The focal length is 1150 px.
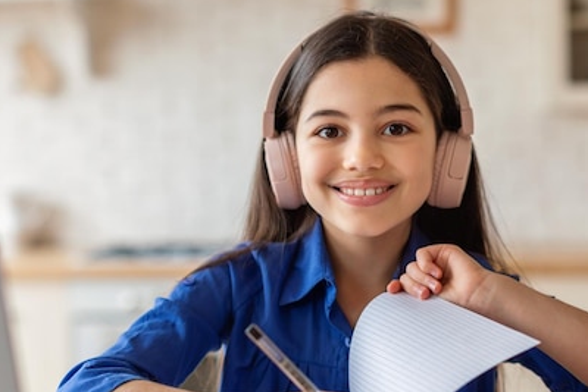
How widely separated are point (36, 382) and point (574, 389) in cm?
234

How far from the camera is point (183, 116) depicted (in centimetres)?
392

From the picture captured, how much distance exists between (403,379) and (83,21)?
292cm

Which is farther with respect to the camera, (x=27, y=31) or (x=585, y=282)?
(x=27, y=31)

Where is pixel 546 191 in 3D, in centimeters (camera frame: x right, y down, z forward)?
(83, -1, 379)

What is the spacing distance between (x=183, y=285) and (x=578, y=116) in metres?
2.51

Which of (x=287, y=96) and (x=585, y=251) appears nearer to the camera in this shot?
(x=287, y=96)

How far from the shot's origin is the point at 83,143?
157 inches

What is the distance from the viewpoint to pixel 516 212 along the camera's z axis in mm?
3798

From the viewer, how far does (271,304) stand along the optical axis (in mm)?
1549

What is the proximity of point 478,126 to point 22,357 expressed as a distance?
1.63 metres

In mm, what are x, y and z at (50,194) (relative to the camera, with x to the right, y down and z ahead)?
(-844, -5, 4001)

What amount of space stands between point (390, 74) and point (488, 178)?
234cm

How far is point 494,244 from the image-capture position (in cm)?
185

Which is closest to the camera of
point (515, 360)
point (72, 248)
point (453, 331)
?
point (453, 331)

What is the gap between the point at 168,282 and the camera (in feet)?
10.8

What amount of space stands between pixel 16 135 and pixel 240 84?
0.81 meters

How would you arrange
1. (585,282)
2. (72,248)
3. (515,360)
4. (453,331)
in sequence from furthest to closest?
(72,248), (585,282), (515,360), (453,331)

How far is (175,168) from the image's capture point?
393 centimetres

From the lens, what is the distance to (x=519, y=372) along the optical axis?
5.46ft

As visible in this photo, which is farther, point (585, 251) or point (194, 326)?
point (585, 251)

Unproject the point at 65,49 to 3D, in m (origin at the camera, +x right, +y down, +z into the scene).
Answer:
(-0.79, -0.51, 3.99)

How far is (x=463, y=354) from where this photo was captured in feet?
3.68
